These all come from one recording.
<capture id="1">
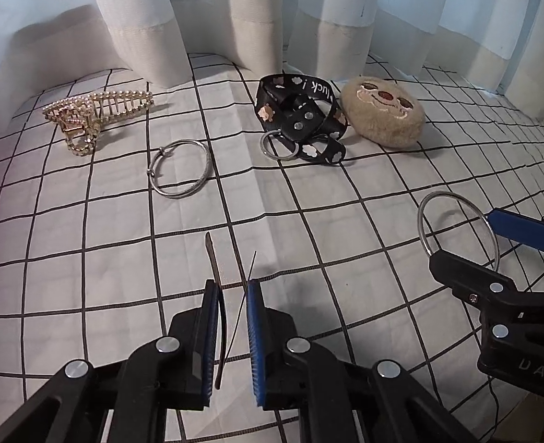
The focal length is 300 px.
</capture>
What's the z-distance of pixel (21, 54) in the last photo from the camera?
7.9 inches.

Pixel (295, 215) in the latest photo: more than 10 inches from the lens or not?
No.

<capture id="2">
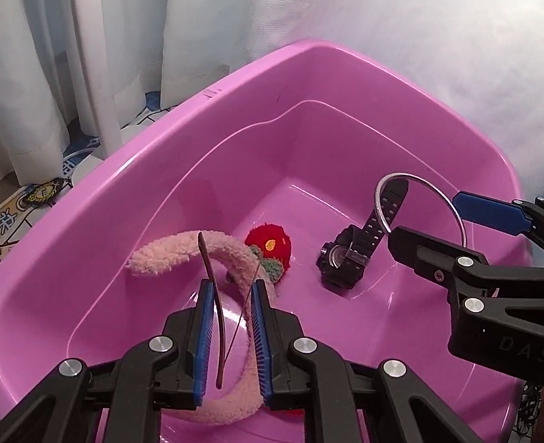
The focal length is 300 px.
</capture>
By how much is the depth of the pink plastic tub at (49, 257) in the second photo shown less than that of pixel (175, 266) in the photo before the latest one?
2.5 inches.

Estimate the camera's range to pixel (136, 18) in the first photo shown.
7.2 inches.

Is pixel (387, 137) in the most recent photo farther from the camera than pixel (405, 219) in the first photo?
Yes.

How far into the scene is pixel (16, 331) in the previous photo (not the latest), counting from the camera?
4.7 inches.

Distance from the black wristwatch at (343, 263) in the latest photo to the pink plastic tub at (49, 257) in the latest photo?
9.7 inches.

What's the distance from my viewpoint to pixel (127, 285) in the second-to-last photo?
5.9 inches.

